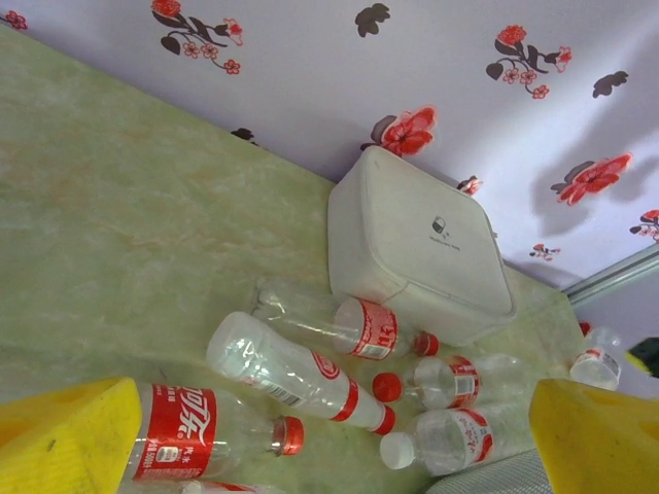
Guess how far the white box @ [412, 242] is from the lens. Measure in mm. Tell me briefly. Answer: Depth: 498 millimeters.
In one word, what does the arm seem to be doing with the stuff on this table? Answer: Sorting
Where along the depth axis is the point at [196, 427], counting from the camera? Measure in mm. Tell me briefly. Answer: About 280 millimeters from the camera.
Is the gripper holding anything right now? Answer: No, the jaws are empty.
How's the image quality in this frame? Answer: A bit soft and hazy, but readable.
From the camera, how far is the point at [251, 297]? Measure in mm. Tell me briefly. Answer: Roughly 400 millimeters from the viewpoint.
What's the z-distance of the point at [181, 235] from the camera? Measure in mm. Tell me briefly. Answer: Somewhere near 430 millimeters.
